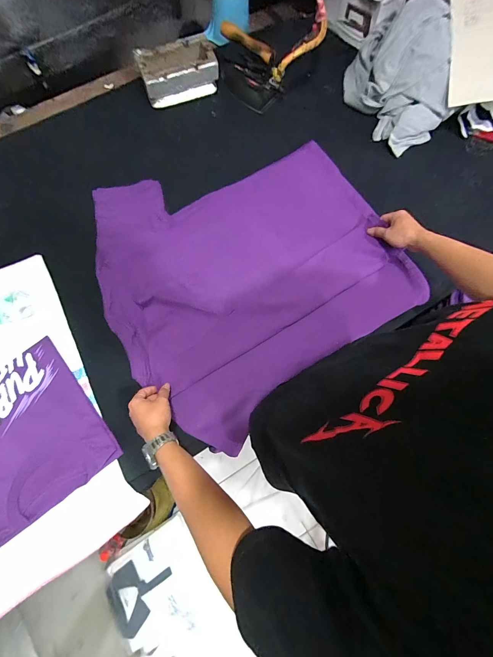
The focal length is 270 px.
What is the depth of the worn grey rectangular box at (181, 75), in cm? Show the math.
Edge pixels: (141, 78), (217, 60)
True size ≈ 23.5 cm
Size in pixels = √((217 − 141)² + (78 − 60)²) = 78 px
Distance = focal length × true size / size in pixels = 270 × 23.5 / 78 = 81.3 cm
